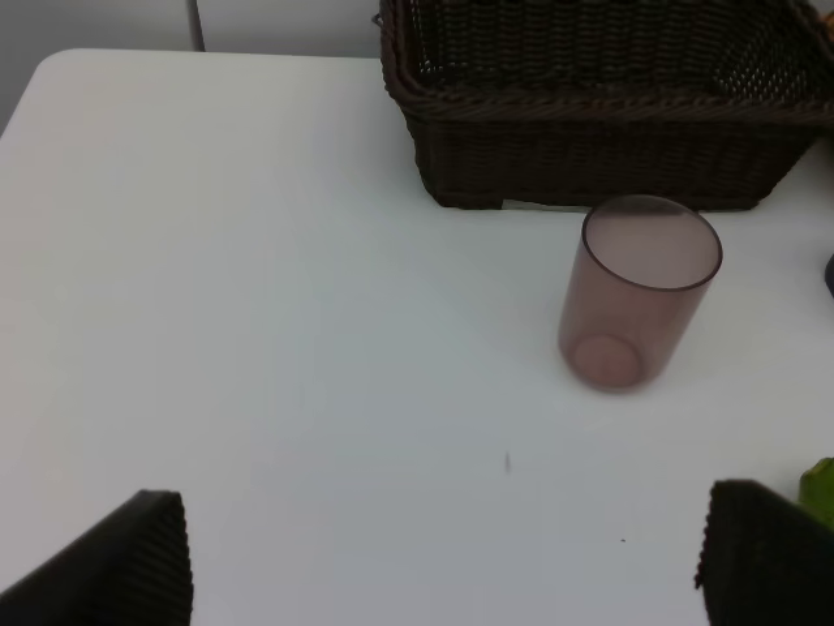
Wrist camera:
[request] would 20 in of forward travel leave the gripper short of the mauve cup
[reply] No
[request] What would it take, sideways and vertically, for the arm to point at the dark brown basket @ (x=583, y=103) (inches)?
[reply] 3.6 in right, then 0.4 in up
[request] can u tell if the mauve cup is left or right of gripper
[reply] Right
